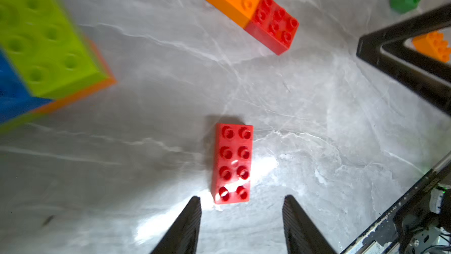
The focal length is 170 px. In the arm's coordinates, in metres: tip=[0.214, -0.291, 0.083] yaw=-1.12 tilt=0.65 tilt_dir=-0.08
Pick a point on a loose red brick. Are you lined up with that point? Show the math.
Loose red brick: at (232, 163)
Going straight down, the gripper lands at: (219, 178)
Offset right in the image: about 0.012 m
Offset up in the image: about 0.011 m
Image right, in the arm's axes = (cos(yaw), sin(yaw)) = (cos(-1.12), sin(-1.12)) = (0.436, -0.900)
Image up, in the arm's axes = (-sin(yaw), cos(yaw)) = (0.900, 0.436)
Move = offset right * image right + offset up * image up = 0.012 * (0.436, -0.900) + 0.011 * (0.900, 0.436) = (0.015, -0.006) m
New position = tip + move = (0.214, -0.291) + (0.015, -0.006) = (0.229, -0.297) m
Length of the move = sqrt(0.015^2 + (-0.006)^2) = 0.016 m
Lined up (within 0.02 m)? 0.016 < 0.02, so yes
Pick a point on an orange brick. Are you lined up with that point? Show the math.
Orange brick: at (432, 46)
Going straight down, the gripper lands at: (219, 178)
Offset right in the image: about 0.345 m
Offset up in the image: about 0.158 m
Image right, in the arm's axes = (cos(yaw), sin(yaw)) = (cos(-1.12), sin(-1.12)) = (0.436, -0.900)
Image up, in the arm's axes = (-sin(yaw), cos(yaw)) = (0.900, 0.436)
Move = offset right * image right + offset up * image up = 0.345 * (0.436, -0.900) + 0.158 * (0.900, 0.436) = (0.293, -0.242) m
New position = tip + move = (0.214, -0.291) + (0.293, -0.242) = (0.507, -0.533) m
Length of the move = sqrt(0.293^2 + (-0.242)^2) = 0.380 m
Lined up (within 0.02 m)? 0.380 >= 0.02, so no
